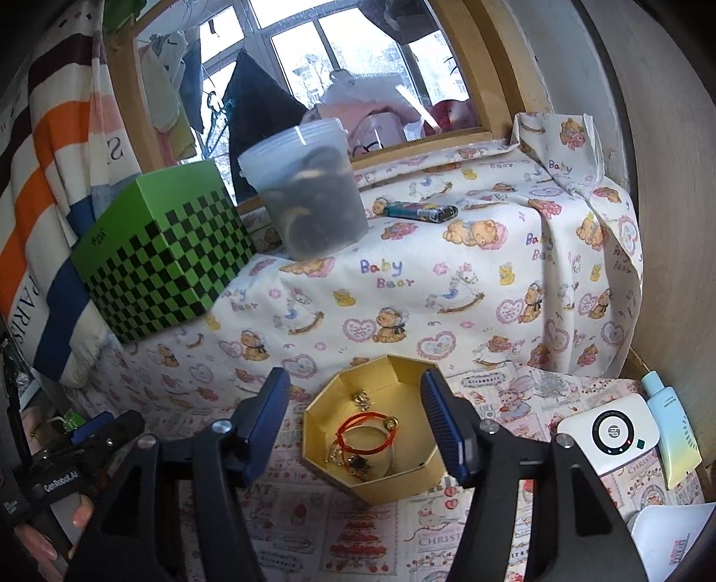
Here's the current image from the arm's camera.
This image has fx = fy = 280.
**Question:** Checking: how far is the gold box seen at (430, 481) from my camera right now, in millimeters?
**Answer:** I'd estimate 153 mm.

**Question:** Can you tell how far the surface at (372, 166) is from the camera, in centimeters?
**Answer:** 29.6 cm, roughly.

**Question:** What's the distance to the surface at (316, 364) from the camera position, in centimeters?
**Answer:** Somewhere near 25.6 cm.

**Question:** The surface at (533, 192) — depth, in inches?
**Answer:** Around 7.9 in.

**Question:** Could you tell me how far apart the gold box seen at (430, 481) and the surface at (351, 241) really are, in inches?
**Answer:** Around 7.6 in, point to point.

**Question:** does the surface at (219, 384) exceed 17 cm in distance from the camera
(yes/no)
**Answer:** Yes.

